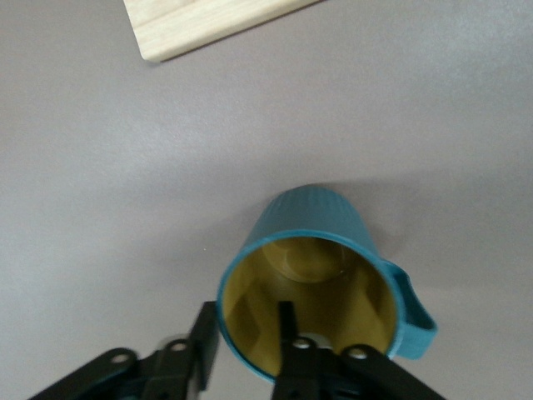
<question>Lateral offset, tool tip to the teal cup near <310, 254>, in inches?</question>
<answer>It's 1.6 inches to the right.</answer>
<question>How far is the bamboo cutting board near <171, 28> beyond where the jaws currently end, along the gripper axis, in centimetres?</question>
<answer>About 6.2 centimetres, forward only.</answer>
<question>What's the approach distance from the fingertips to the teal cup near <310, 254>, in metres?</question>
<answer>About 0.061 metres, forward only.</answer>
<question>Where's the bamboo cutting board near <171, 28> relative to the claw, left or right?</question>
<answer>Looks like left.</answer>
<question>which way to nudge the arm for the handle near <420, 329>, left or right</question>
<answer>Right, no doubt.</answer>
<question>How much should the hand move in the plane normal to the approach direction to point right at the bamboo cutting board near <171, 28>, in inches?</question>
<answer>It's 2.0 inches to the left and 6.5 inches up.</answer>
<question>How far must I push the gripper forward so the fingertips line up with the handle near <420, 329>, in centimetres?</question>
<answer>That'd be 0.9 centimetres.</answer>
